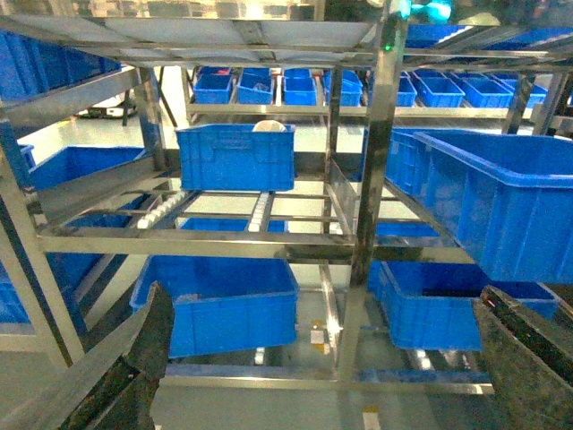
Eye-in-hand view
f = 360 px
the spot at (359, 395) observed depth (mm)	1190
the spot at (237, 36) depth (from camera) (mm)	674
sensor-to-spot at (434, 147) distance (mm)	782
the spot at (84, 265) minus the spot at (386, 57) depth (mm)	506
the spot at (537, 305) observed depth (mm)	951
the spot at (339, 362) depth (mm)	880
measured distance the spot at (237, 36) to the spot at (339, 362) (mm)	756
